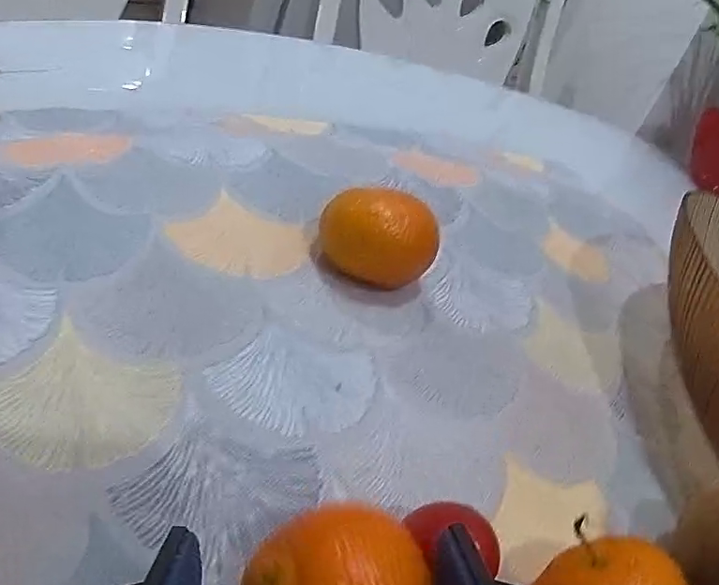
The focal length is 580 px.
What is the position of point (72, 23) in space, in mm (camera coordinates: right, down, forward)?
(-217, -224, 386)

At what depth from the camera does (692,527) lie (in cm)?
15.7

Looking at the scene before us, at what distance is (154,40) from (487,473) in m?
0.379

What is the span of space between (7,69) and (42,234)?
0.692 feet

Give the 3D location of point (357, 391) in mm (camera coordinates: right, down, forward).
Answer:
(-1, 31, 180)

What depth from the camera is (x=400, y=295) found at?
22.6cm

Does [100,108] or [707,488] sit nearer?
[707,488]

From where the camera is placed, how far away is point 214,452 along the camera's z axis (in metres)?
0.145

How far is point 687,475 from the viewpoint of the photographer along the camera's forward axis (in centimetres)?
21.4

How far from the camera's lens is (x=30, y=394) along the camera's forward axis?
0.446 ft

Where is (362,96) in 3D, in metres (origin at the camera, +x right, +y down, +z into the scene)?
(0.004, -0.147, 0.416)

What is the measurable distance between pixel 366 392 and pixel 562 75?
851mm

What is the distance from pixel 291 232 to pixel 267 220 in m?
0.011

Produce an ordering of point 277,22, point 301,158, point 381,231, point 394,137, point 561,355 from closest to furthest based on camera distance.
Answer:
point 381,231 < point 561,355 < point 301,158 < point 394,137 < point 277,22

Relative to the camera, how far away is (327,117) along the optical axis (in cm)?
36.0

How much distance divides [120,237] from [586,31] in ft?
2.836

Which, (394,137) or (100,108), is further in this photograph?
(394,137)

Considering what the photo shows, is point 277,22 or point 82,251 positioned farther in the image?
point 277,22

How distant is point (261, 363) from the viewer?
174 millimetres

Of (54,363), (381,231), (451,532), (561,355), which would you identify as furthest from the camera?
(561,355)

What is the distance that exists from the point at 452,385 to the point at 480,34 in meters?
0.706

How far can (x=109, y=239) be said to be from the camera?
0.186m

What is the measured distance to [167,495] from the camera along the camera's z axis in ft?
0.430
